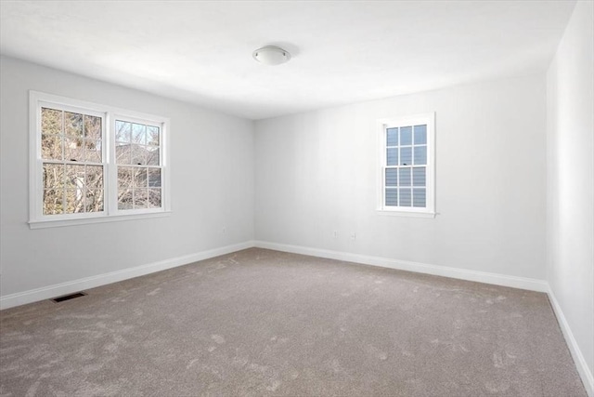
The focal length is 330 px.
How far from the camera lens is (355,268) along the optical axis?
5.06 m

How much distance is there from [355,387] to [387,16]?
2.75m

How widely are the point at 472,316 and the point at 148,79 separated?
4603 mm

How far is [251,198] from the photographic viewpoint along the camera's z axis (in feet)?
22.1

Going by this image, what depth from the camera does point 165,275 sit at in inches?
184

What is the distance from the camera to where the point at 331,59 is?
355cm

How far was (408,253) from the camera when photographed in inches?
193

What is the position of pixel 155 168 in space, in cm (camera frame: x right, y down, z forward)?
(-216, -45, 500)

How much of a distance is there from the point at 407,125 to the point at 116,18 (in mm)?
3944

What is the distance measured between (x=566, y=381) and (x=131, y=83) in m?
5.30

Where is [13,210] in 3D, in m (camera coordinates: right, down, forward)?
(-3.05, 0.13, 3.52)

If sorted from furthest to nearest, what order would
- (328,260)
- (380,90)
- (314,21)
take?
(328,260), (380,90), (314,21)

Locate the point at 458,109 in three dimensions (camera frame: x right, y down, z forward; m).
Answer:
(2.19, -1.21, 4.46)

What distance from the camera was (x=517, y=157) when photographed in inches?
160

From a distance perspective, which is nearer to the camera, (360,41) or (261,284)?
(360,41)

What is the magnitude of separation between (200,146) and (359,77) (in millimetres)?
2936

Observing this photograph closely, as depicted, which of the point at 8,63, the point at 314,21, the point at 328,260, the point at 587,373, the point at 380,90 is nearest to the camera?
the point at 587,373

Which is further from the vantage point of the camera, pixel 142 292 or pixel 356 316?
pixel 142 292

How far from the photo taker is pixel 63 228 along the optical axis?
154 inches

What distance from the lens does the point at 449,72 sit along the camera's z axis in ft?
12.9

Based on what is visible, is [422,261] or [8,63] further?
[422,261]

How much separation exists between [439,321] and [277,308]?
158cm

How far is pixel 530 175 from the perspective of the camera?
13.1ft
